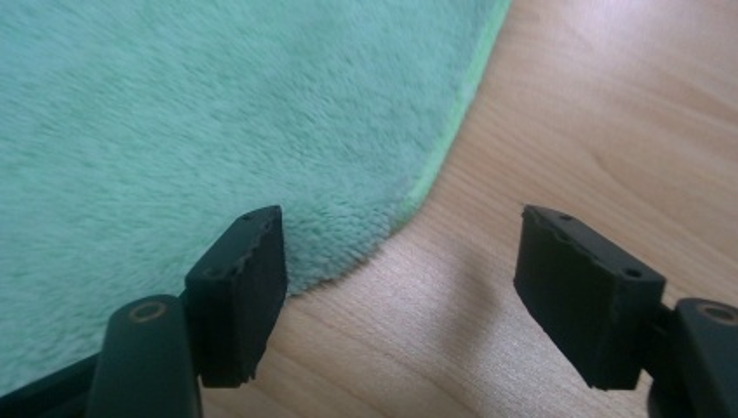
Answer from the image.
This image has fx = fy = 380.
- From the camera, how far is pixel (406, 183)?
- About 0.12 meters from the camera.
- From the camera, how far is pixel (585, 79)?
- About 0.15 meters from the camera.
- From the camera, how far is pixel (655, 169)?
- About 0.14 meters from the camera.
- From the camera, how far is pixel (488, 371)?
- About 0.11 meters from the camera.
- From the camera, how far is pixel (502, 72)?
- About 0.15 meters from the camera.
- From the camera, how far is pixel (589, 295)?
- About 0.07 meters from the camera.
